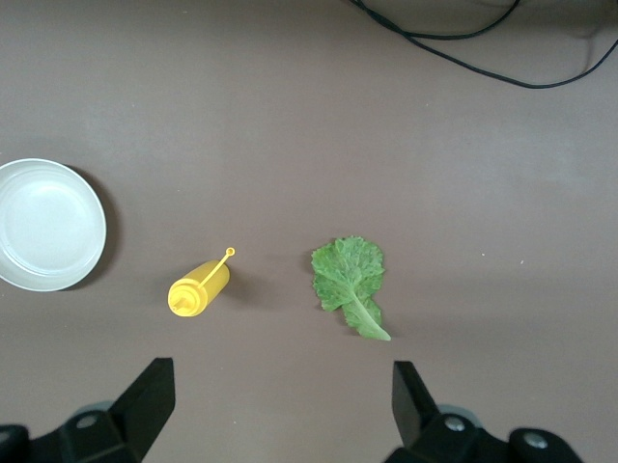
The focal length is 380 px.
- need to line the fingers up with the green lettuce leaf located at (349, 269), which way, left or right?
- Right.
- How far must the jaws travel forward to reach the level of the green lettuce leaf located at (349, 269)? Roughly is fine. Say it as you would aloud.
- Sixteen inches.
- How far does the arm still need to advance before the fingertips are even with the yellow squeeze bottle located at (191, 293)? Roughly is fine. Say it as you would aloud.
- Eleven inches.
